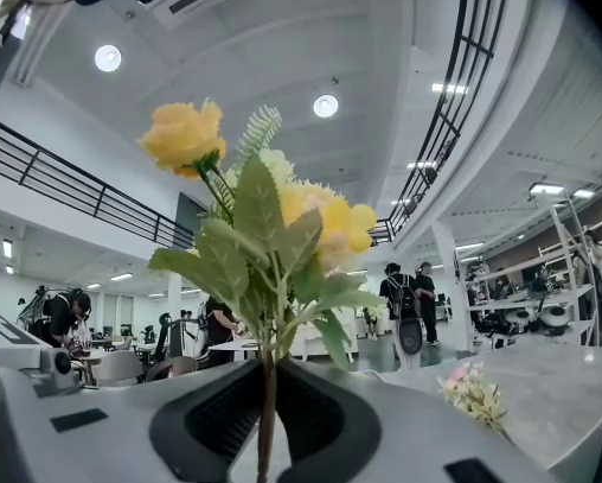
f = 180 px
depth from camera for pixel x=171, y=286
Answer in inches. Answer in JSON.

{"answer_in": 139.1}

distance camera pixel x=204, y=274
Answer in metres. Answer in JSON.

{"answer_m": 0.097}

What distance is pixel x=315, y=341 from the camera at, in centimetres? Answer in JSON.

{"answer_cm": 330.5}

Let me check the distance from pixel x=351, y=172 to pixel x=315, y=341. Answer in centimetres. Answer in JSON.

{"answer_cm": 584.6}

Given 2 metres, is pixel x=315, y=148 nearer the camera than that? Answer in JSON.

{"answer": false}

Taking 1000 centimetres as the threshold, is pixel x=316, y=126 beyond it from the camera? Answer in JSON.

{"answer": false}

